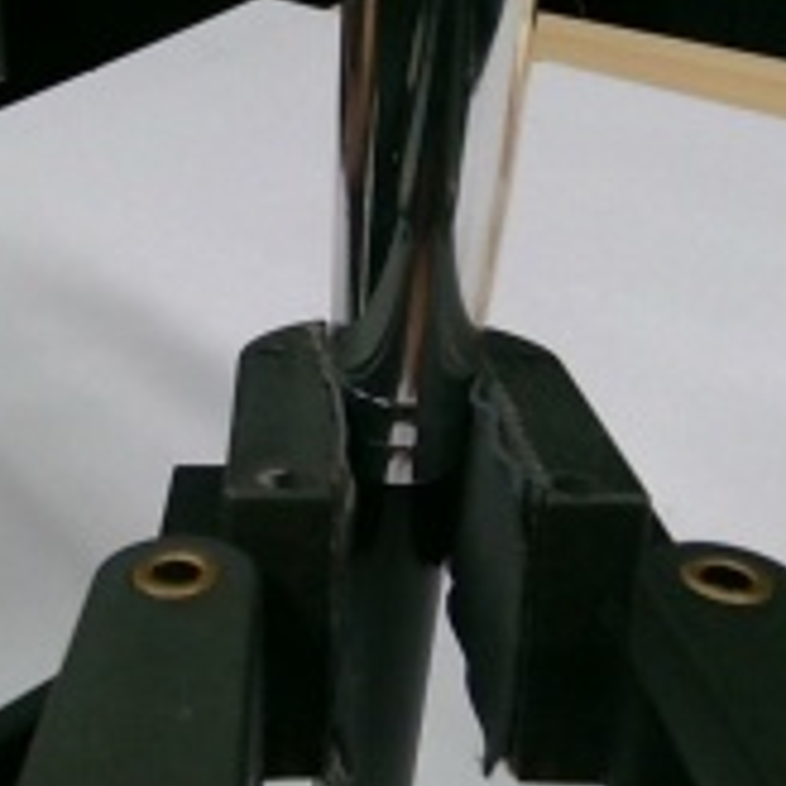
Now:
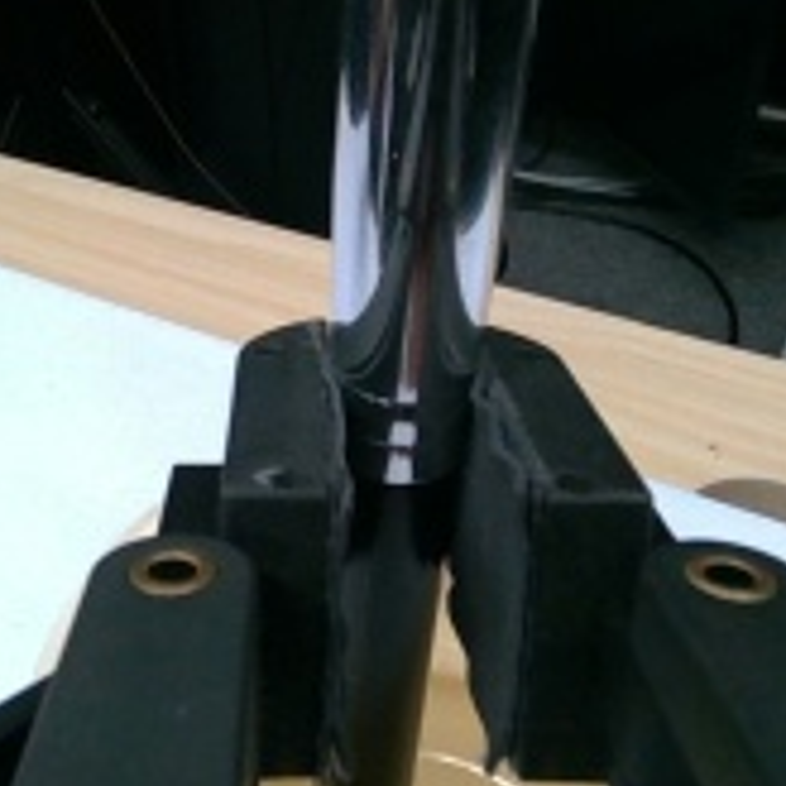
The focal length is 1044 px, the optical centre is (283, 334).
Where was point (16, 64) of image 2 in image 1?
hidden
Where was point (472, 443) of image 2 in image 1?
on the gripper
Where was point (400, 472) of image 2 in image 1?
moved
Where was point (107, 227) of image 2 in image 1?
[734, 78]
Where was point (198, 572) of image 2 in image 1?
on the gripper
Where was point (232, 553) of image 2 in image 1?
on the gripper
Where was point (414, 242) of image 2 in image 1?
on the gripper
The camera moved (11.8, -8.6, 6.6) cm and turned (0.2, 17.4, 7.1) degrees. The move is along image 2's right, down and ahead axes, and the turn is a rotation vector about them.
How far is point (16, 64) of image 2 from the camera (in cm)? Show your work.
Same point in image 1: hidden, so can't triangulate
Depth by eye ≈ 135.8 cm
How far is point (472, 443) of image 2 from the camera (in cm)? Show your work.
Same point in image 1: it moves with the camera, so can't triangulate
Depth by eye ≈ 8.6 cm
